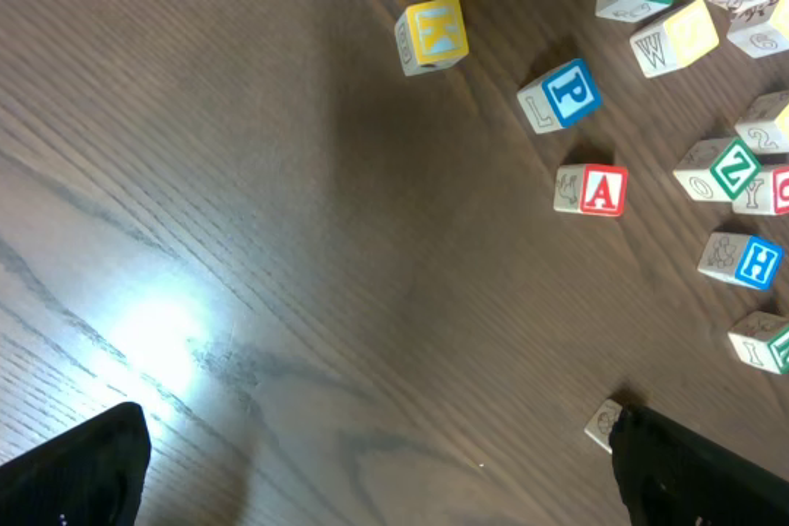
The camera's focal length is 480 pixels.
> Please say whether the wooden cube at column 767, row 336 appears left or right of the blue-faced cube at column 558, row 100 in the photo.
right
> Toward the wooden cube at column 767, row 336, does the blue-faced cube at column 558, row 100 need to move up or down in the image?
down
